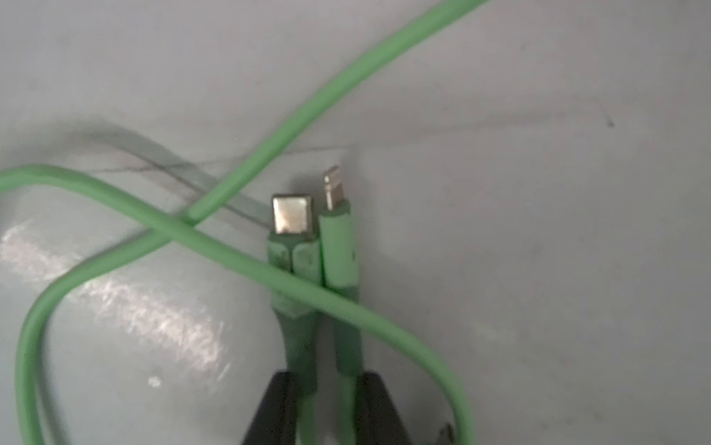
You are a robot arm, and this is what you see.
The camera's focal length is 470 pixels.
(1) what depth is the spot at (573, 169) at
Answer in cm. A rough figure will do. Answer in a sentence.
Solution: The image puts the spot at (573, 169) at a depth of 10 centimetres.
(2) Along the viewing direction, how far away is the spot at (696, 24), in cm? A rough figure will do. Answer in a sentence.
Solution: The camera is separated from the spot at (696, 24) by 9 centimetres.
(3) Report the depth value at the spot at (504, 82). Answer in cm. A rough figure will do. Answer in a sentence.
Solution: Relative to the camera, the spot at (504, 82) sits at a depth of 9 centimetres.
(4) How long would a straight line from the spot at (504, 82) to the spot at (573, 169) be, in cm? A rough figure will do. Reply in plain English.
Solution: Straight-line distance, the spot at (504, 82) to the spot at (573, 169): 2 centimetres.
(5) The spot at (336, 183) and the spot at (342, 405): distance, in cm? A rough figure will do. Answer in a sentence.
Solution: Measured point to point, the spot at (336, 183) and the spot at (342, 405) are 4 centimetres apart.
